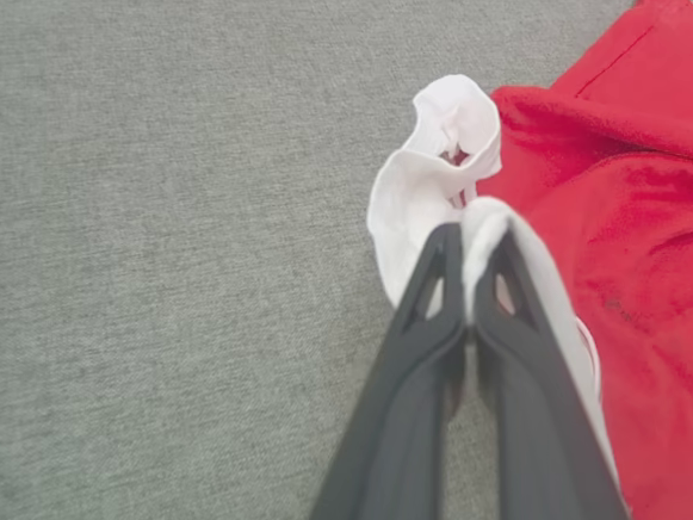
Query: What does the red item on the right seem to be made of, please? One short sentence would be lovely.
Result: It seems to be made of soft fabric.
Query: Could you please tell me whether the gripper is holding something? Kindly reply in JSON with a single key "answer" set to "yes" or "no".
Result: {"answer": "yes"}
Query: From the camera, how far is the point at <122, 513>? Report lengths in inches. A rough figure will do. Number only.
Result: 7
Query: The spot located at <435, 167> or the point at <197, 242>, farther from camera?
Result: point at <197, 242>
Query: how far away is the point at <134, 156> from the camera in this shot
Report lengths in inches. A rough figure will do. Number only.
Result: 9
Query: Does the camera see the point at <377, 161> at a greater distance than the point at <59, 297>? (yes/no)
Result: Yes
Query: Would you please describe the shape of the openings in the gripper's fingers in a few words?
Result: Narrow and roughly triangular
